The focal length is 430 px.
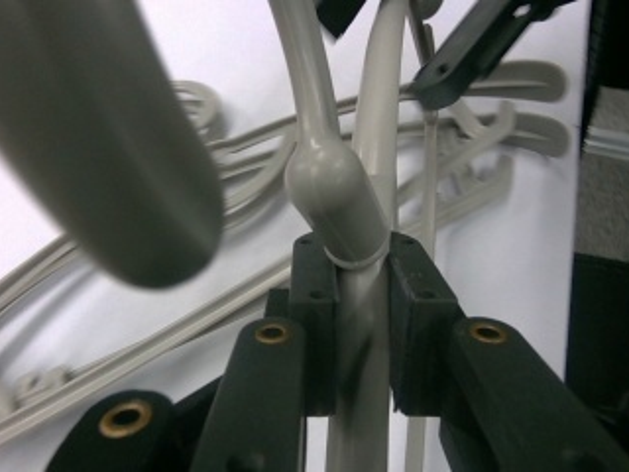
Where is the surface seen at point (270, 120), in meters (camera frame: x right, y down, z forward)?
(-0.032, -0.084, 0.312)

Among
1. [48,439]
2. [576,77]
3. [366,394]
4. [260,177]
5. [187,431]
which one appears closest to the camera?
[187,431]

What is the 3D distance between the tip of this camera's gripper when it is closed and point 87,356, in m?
0.18

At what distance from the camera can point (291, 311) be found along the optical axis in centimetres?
7.8

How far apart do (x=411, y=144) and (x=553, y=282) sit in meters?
0.12

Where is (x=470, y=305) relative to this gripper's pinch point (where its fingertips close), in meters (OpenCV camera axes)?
(0.074, 0.030, 0.116)

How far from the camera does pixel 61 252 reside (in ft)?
0.82

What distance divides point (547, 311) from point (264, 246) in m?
0.16

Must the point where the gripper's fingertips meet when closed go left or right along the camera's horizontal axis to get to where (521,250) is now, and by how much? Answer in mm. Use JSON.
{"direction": "right", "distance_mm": 110}

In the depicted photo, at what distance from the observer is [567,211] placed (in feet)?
0.85

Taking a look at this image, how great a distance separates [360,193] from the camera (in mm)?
79

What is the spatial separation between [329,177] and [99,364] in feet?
0.60

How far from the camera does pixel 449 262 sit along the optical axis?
244 mm

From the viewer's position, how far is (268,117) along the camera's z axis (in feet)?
1.03

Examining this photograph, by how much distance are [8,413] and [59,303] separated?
65mm

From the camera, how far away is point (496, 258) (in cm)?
24.4

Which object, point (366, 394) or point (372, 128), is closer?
point (366, 394)

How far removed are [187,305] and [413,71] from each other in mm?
240

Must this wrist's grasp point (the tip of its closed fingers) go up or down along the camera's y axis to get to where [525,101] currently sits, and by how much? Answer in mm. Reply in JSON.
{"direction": "up", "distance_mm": 106}

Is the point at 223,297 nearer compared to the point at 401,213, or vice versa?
the point at 223,297

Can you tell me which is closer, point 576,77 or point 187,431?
point 187,431

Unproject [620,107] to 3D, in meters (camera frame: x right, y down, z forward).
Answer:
(0.838, -0.353, 1.151)

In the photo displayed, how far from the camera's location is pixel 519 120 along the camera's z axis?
27.6 centimetres

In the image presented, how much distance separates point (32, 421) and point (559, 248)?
28.5cm

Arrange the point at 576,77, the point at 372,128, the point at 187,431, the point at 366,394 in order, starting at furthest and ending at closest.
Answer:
the point at 576,77
the point at 372,128
the point at 366,394
the point at 187,431

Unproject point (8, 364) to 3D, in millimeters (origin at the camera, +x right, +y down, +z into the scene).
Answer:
(-159, 67, 221)

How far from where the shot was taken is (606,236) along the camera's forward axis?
940mm
